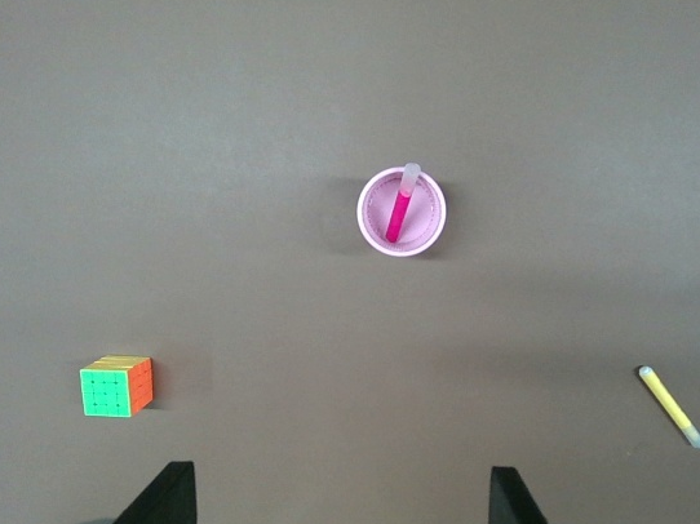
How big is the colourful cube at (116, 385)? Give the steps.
Physical size ≈ 7.8 cm
Edges: (116, 355), (116, 416)
Apparent size = 416 − 355 = 61 px
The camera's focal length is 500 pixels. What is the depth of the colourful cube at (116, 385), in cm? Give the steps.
Depth = focal length × physical size / apparent size = 500 × 7.8 / 61 = 63.9 cm
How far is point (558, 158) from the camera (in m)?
0.580
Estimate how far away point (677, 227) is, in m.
0.589
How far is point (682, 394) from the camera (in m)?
0.629
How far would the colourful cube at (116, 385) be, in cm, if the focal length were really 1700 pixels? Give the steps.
Depth = focal length × physical size / apparent size = 1700 × 7.8 / 61 = 217.4 cm
